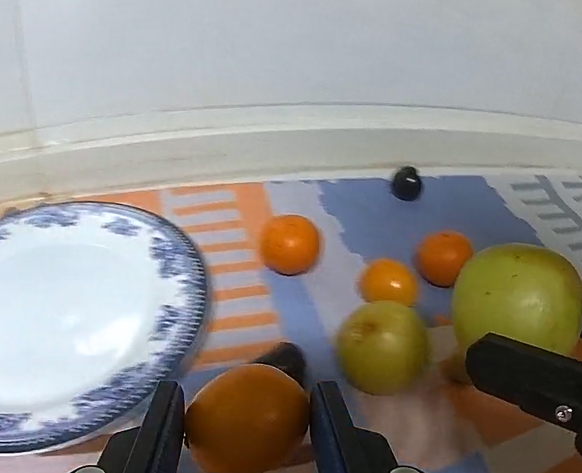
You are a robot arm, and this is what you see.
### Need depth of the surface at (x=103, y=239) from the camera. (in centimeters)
30.7 cm.

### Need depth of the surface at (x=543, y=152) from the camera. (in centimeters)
50.5 cm.

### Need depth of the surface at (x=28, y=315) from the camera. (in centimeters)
24.5 cm.

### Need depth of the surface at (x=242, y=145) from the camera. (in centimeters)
39.8 cm.

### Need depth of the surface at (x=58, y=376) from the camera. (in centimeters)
21.3 cm.

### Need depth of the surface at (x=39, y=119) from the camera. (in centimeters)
33.7 cm.

